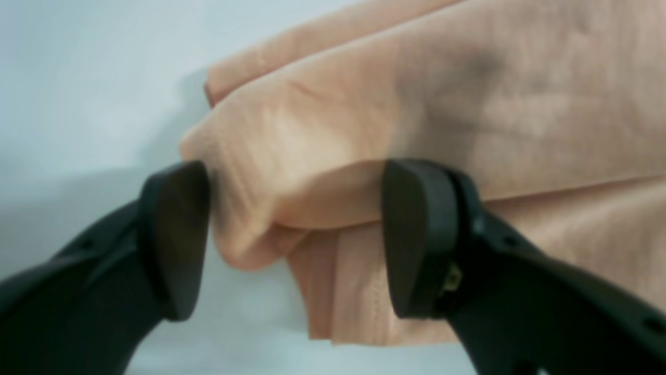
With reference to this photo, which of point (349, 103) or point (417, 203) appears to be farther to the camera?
point (349, 103)

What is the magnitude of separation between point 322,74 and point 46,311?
96 millimetres

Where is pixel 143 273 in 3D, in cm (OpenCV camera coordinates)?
(-4.2, 1.9, 7.9)

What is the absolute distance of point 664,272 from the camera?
0.382 ft

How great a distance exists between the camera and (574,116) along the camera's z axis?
118 mm

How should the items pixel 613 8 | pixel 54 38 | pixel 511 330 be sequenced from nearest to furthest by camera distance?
pixel 511 330
pixel 613 8
pixel 54 38

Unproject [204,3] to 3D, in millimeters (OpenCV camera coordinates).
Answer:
(-51, -73, 147)

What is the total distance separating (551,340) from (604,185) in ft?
0.258

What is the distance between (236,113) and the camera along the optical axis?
0.374 feet

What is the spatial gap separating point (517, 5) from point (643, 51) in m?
0.038

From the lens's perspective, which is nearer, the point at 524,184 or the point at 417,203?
the point at 417,203

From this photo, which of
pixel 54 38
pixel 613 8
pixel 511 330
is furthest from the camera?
pixel 54 38

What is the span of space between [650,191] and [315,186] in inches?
4.24

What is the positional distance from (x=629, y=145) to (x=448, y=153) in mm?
56

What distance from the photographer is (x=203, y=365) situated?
0.560ft

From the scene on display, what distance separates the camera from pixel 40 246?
6.65 inches

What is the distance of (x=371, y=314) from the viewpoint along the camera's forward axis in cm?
12.6

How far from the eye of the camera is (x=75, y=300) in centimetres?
6.2

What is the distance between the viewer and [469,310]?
84mm

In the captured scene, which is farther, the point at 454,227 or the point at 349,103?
the point at 349,103

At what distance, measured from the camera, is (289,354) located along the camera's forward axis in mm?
162

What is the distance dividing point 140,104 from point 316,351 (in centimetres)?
13.1

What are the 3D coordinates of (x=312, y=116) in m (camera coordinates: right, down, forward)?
(-0.007, -0.023, 0.122)
